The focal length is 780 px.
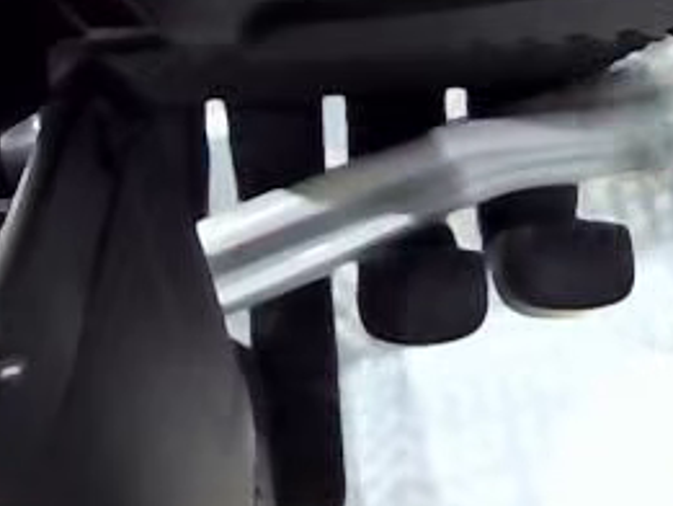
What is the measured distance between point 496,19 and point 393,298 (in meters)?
0.07

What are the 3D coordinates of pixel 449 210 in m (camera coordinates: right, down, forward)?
(0.015, -0.006, 0.106)

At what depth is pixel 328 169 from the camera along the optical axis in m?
0.11

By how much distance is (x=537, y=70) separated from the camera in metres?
0.10

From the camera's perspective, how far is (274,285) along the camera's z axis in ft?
0.33

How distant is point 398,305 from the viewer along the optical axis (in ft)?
0.41

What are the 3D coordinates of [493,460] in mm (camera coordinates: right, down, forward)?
(72, 95, 381)

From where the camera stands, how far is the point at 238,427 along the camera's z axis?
84 mm

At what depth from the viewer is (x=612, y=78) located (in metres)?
0.10

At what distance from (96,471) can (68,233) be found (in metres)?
0.02

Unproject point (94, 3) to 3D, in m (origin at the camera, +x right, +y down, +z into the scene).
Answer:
(-0.019, -0.020, 0.059)

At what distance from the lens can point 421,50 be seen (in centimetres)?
7.0

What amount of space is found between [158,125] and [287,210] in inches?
1.30

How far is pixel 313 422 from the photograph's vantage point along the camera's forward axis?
0.12m

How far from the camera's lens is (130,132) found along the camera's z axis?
65 mm
